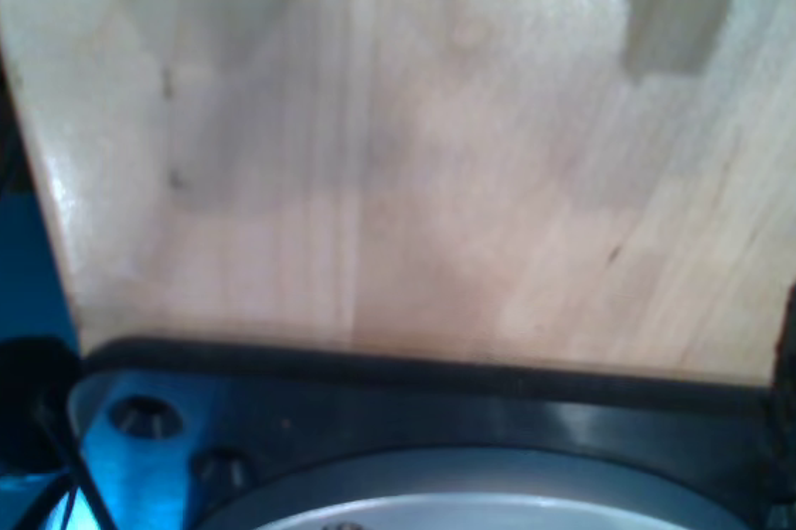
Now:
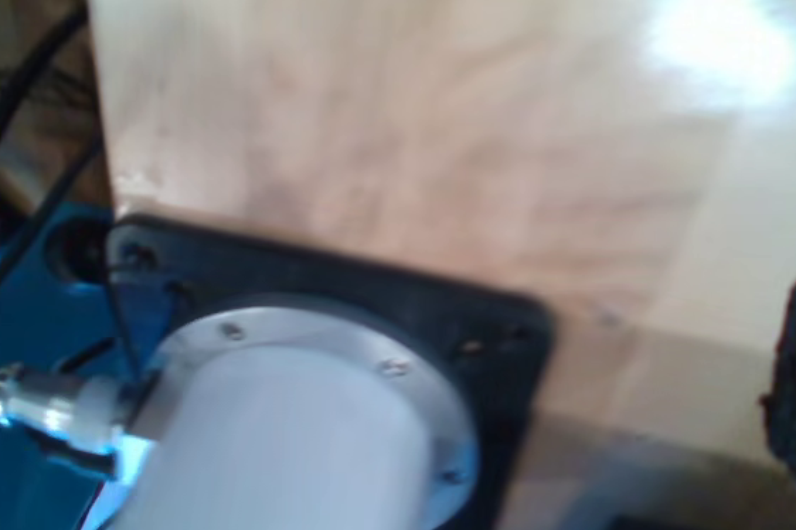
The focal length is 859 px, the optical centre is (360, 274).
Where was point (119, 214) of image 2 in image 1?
[90, 343]
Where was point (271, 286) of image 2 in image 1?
[413, 444]
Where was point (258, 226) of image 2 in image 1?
[382, 337]
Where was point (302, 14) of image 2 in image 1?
out of view
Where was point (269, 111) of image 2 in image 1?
[433, 113]
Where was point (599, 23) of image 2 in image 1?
out of view
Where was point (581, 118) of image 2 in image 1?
out of view
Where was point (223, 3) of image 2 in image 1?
out of view
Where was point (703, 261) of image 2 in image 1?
out of view
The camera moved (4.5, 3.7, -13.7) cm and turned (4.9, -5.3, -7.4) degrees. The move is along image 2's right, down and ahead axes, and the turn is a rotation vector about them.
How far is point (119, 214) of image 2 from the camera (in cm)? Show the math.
Match in image 1: (90, 343)
Lens distortion: small
Without the rotation = (90, 343) rotated by (-4.9, 5.3, 7.4) degrees = (162, 385)
Parallax in y = 385 - 214 = 171 px
Pixels from centre = 385 - 274 = 111 px
Depth = (focal length * move down - pixels from centre * move ahead) / parallax = (859 * 3.7 - 111 * (-13.7)) / 171 = (3178.3 - (-1520.7)) / 171 = 4699 / 171 = 27.5 cm
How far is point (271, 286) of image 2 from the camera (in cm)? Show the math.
Match in image 1: (413, 444)
Lens distortion: small
Without the rotation = (413, 444) rotated by (-4.9, 5.3, 7.4) degrees = (467, 534)
Parallax in y = 534 - 286 = 248 px
Pixels from centre = 534 - 274 = 260 px
Depth = (focal length * move down - pixels from centre * move ahead) / parallax = (859 * 3.7 - 260 * (-13.7)) / 248 = (3178.3 - (-3562)) / 248 = 6740.3 / 248 = 27.2 cm
